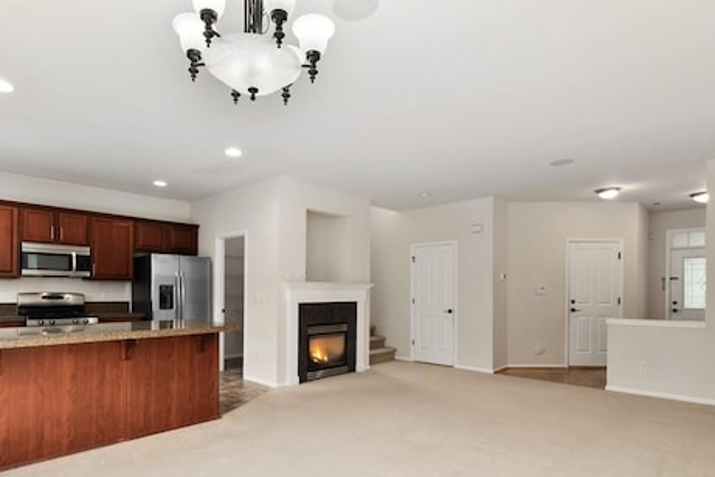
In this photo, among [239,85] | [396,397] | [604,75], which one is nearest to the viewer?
[239,85]

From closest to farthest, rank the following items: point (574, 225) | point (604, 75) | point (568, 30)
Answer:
point (568, 30) → point (604, 75) → point (574, 225)

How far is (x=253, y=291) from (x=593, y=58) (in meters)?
4.18

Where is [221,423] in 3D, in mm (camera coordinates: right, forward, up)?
(-1198, 3636, -1625)

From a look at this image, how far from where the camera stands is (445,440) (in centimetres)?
339

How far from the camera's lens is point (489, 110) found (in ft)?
11.7

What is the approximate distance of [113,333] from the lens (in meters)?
2.97

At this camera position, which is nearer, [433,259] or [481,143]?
[481,143]

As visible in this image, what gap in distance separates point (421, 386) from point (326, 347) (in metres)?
1.32

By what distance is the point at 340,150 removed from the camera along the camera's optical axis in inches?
175

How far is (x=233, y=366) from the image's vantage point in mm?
6376

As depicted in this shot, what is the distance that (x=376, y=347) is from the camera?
24.2 feet

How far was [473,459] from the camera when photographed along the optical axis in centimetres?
303

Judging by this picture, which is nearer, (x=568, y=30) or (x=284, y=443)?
(x=568, y=30)

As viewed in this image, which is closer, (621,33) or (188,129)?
(621,33)

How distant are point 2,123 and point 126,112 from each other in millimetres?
1164

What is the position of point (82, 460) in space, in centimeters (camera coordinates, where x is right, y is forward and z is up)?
(-188, 275, -153)

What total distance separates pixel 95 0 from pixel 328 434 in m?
3.22

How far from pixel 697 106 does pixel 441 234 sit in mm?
3897

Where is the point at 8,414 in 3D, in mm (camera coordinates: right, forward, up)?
(-2296, 2625, -1156)

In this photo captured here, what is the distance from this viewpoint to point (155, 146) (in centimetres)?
419

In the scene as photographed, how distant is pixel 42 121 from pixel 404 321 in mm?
5729

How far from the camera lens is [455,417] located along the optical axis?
4.03m
